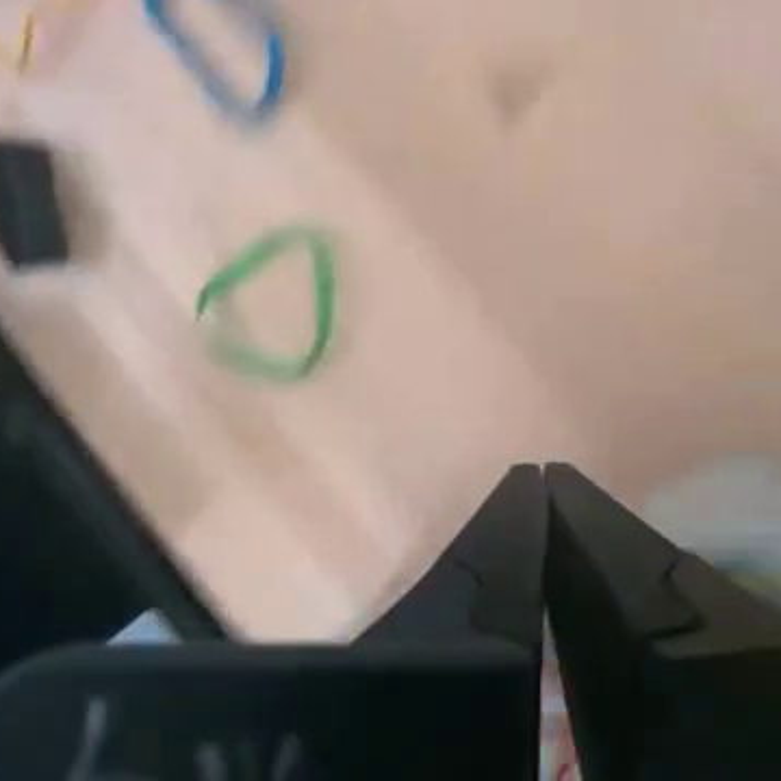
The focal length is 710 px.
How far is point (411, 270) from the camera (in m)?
0.234
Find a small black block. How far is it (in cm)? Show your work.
Location: (20, 174)
Edges: (9, 140), (35, 263)
Size in the image = sqrt((35 - 9)^2 + (263 - 140)^2) = 126 px
True size: about 4.9 cm
Distance = focal length * true size / size in the image = 710 * 4.9 / 126 = 27.6 cm
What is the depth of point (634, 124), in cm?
19.7
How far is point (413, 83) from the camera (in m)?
0.220
